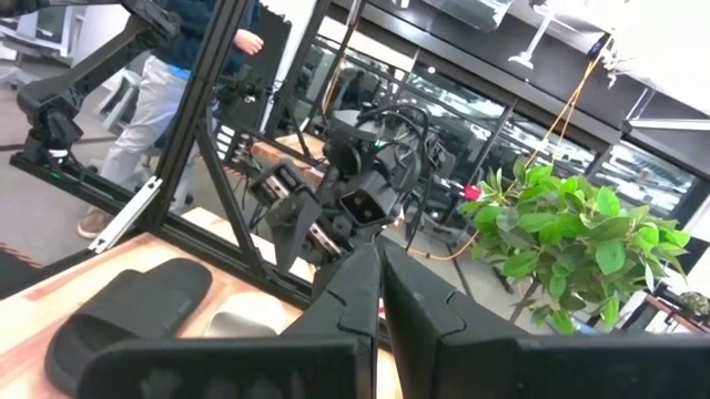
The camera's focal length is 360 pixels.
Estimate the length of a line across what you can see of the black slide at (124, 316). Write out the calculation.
Real size ≈ 24.6 cm
Endpoints: (45, 365), (206, 268)
Apparent size = √((206 − 45)² + (365 − 268)²) = 188 px
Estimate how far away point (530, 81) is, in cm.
426.4
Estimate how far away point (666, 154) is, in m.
4.401
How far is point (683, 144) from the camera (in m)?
4.350
